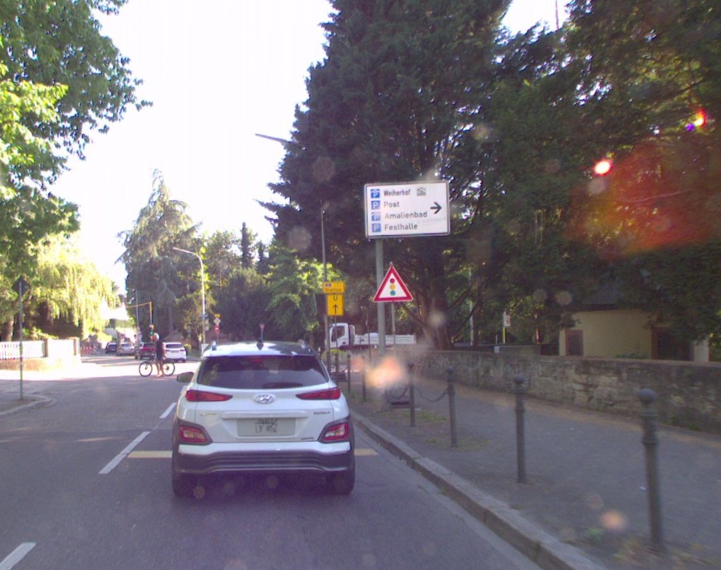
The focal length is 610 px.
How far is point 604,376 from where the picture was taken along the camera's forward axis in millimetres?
11036

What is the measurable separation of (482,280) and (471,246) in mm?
3240

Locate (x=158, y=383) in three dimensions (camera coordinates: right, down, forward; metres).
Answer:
(-7.32, 3.48, 20.92)

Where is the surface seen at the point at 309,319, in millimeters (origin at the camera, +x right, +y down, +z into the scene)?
(-5337, 3378, 59440)

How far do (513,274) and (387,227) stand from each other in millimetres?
4330

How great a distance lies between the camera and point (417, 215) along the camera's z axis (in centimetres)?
1441

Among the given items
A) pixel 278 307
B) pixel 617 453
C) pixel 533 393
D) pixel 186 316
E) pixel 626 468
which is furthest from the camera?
pixel 186 316

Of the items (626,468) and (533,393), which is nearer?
(626,468)

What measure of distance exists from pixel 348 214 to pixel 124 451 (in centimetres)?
1570

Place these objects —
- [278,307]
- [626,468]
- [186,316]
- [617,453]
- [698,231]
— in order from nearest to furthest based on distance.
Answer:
[626,468] → [617,453] → [698,231] → [278,307] → [186,316]

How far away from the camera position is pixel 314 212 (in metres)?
23.7

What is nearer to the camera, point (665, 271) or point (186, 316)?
point (665, 271)

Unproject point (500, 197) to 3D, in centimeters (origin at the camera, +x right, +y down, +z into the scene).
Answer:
(309, -197, 1565)

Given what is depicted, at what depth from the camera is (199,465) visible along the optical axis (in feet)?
17.4

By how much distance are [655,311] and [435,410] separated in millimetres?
6525

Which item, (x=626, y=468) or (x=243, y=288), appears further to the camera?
(x=243, y=288)

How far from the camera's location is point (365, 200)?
14296 mm

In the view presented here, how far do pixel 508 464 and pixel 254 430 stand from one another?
305 centimetres

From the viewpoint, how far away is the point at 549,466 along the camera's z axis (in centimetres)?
690

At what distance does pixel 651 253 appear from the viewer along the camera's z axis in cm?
1344

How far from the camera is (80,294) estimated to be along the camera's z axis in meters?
29.5

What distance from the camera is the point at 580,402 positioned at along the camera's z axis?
1173cm

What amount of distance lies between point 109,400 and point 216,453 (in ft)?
38.5
